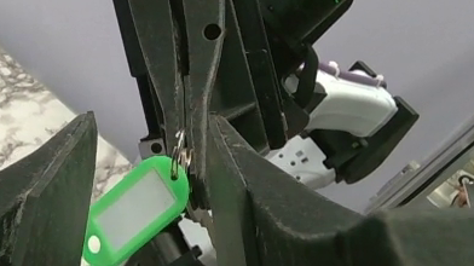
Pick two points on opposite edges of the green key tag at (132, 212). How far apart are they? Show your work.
True size ≈ 1.8 cm
Edge pixels: (111, 189), (154, 236)
Size in the image = √((154 - 111)² + (236 - 189)²) = 64 px
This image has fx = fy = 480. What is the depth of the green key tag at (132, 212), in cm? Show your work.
Distance from the camera = focal length · true size / size in the image = 480 · 1.8 / 64 = 13.5 cm
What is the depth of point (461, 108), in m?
0.718
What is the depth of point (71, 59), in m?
0.922
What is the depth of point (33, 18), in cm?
92.8
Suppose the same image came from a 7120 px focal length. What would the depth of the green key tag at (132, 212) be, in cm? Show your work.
Distance from the camera = focal length · true size / size in the image = 7120 · 1.8 / 64 = 200.2 cm
